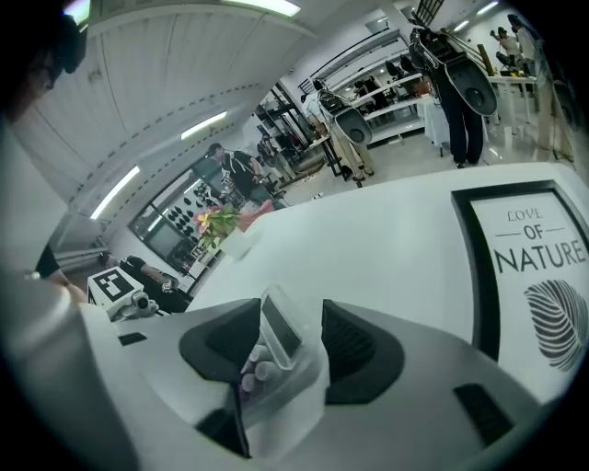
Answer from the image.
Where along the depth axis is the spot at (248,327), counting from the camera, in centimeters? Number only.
8.2

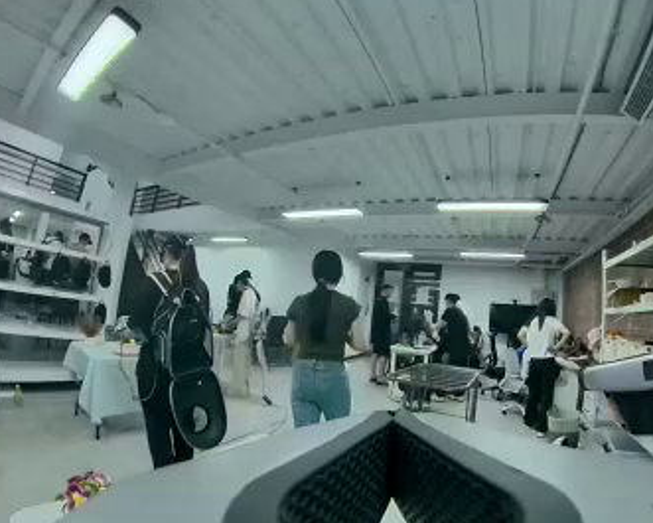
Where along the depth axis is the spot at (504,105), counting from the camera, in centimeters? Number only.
186.1

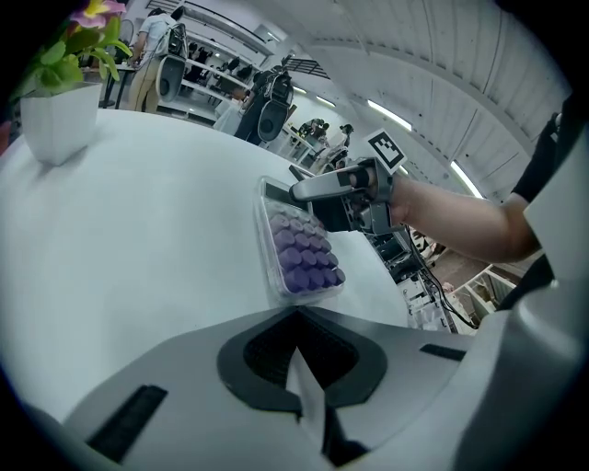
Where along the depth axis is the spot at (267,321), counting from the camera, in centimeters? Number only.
8.1

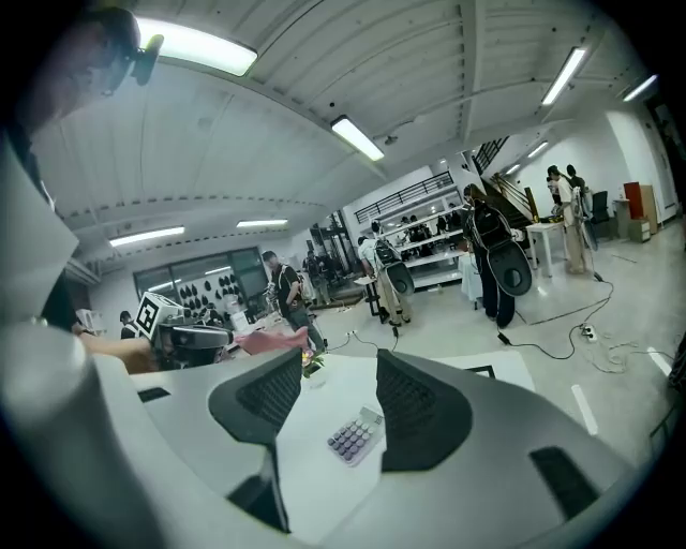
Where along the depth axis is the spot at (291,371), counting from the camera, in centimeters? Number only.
8.4

